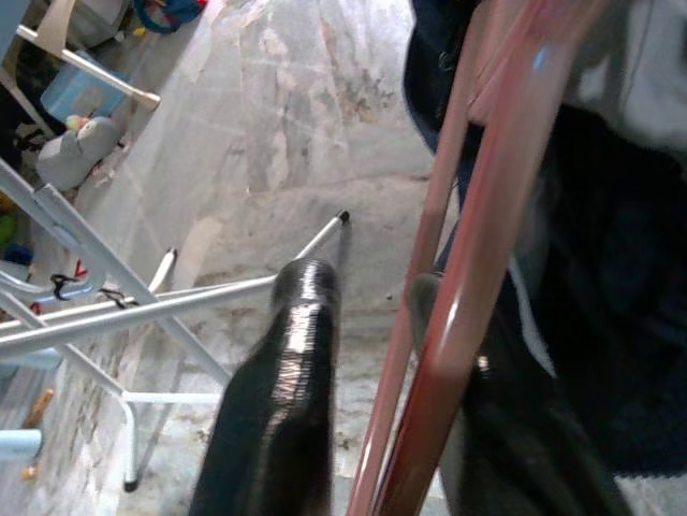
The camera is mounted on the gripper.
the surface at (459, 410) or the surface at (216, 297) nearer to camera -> The surface at (459, 410)
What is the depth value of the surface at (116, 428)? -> 42.7 inches
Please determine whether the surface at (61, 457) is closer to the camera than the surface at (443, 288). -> No
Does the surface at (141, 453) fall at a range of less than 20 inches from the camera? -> No
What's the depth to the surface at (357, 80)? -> 45.0 inches
